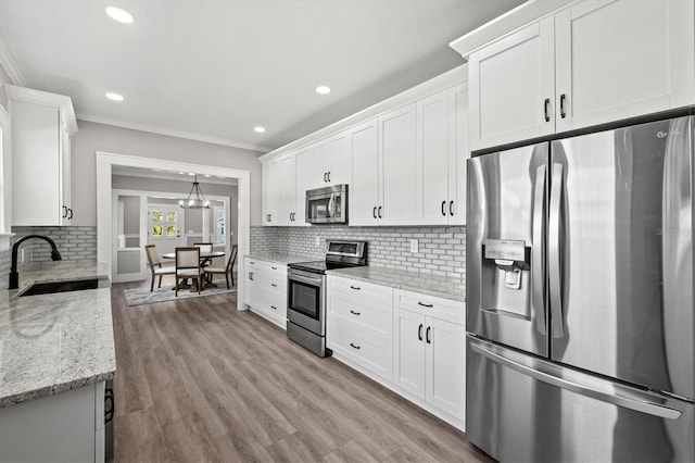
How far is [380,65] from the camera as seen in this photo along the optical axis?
2613mm

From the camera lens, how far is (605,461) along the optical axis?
52.7 inches

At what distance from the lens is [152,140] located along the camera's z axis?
4.29 meters

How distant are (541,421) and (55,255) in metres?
3.38

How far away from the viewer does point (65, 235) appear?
3725 mm

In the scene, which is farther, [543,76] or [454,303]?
[454,303]

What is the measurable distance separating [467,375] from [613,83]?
1.67 metres

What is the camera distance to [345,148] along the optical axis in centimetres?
346

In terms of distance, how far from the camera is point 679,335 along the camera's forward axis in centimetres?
118

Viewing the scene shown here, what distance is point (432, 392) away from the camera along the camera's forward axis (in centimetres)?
217

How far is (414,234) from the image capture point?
3084 millimetres

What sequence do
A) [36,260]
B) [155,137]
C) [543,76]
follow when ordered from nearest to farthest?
[543,76]
[36,260]
[155,137]

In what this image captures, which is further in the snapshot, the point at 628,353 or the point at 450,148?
the point at 450,148

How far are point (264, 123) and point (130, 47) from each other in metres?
1.80

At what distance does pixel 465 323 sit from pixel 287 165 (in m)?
3.45

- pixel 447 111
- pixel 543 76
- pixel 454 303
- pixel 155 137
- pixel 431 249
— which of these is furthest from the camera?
pixel 155 137

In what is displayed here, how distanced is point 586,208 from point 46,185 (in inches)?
163

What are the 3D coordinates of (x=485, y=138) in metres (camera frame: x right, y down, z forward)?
(0.82, -0.55, 1.84)

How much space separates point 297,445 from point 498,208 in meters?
1.88

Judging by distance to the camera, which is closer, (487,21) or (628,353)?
(628,353)

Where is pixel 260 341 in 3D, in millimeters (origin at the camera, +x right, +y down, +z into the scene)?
(-1025, 1292, 3641)

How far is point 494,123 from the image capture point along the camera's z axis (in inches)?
71.0

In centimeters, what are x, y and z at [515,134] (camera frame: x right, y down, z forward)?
(93, -54, 172)
